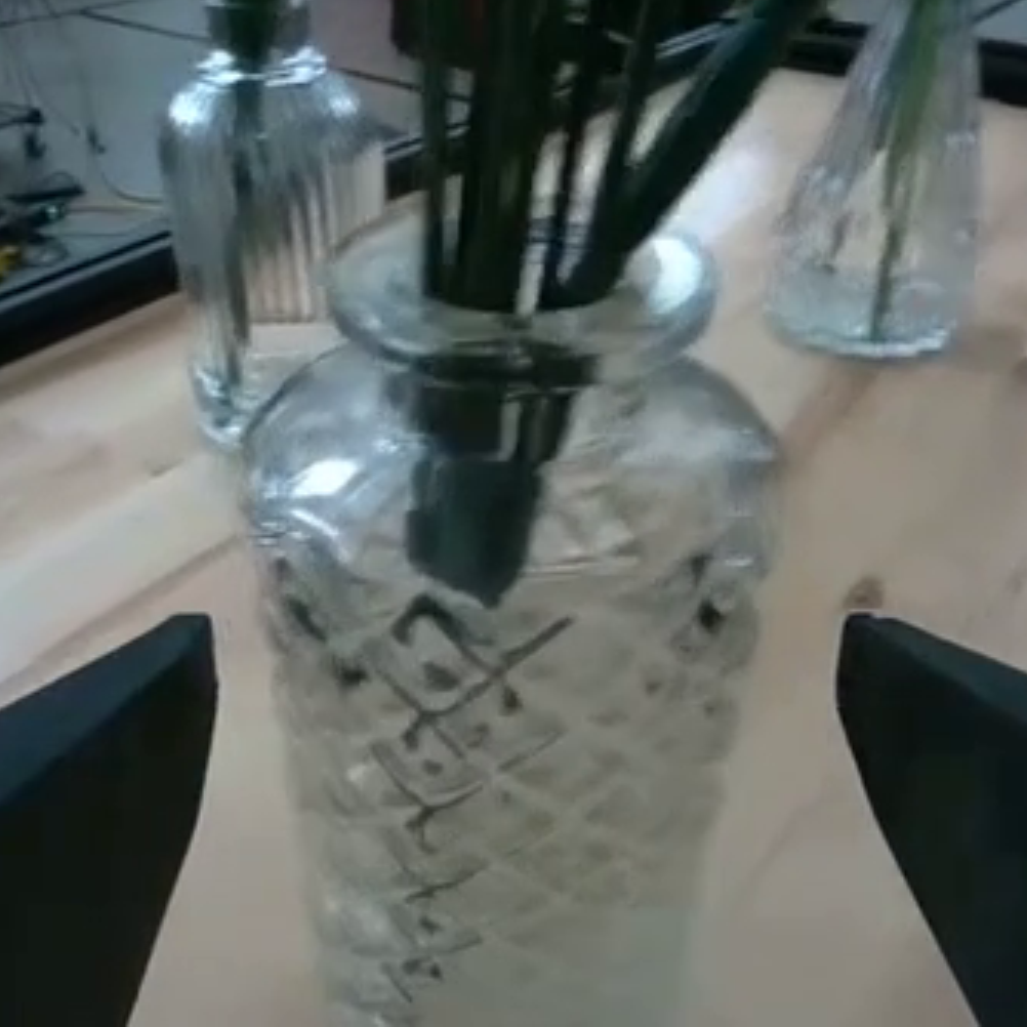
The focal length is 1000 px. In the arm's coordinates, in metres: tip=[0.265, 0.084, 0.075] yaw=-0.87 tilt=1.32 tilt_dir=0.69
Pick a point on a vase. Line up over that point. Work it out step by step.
Vase: pixel (511, 628)
Going straight down, the gripper lands at: (534, 656)
Gap right in the picture: about -0.004 m
Gap up in the picture: about -0.008 m (measured parallel to the ground, though from here the point appears above the landing spot)
Picture right, in the arm's axes = (cos(yaw), sin(yaw)) = (cos(-0.87), sin(-0.87)) = (0.645, -0.764)
Picture up, in the arm's axes = (-sin(yaw), cos(yaw)) = (0.764, 0.645)
Move = gap right * picture right + gap up * picture up = -0.004 * (0.645, -0.764) + (-0.008) * (0.764, 0.645) = (-0.009, -0.002) m
Goal = tip + move = (0.265, 0.084) + (-0.009, -0.002) = (0.256, 0.082) m
Length of the move = sqrt((-0.009)^2 + (-0.002)^2) = 0.009 m
Lined up already (within 0.02 m)? 0.009 < 0.02, so yes
